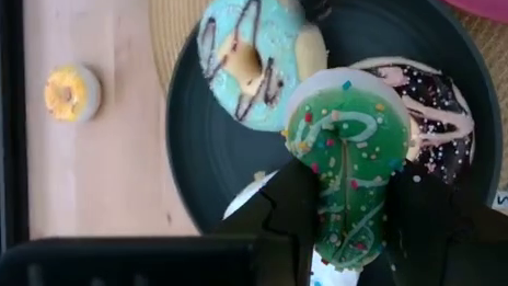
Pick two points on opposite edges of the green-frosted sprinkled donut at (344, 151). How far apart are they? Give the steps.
Physical size ≈ 4.8 cm
Edge pixels: (317, 252), (362, 70)
Apparent size = √((362 - 317)² + (252 - 70)²) = 187 px
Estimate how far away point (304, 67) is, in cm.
17.6
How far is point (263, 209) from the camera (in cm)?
6.7
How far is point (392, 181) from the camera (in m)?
0.09
